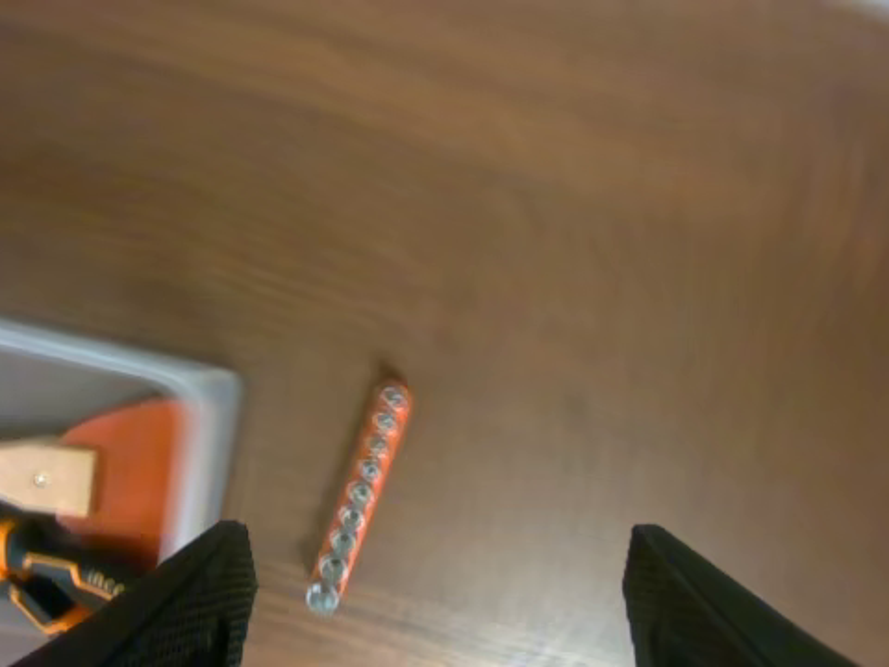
- side shift to align with the tan handle located at (36, 473): Left by 197 mm.
- axial distance tip to the tan handle located at (36, 473): 166 mm.
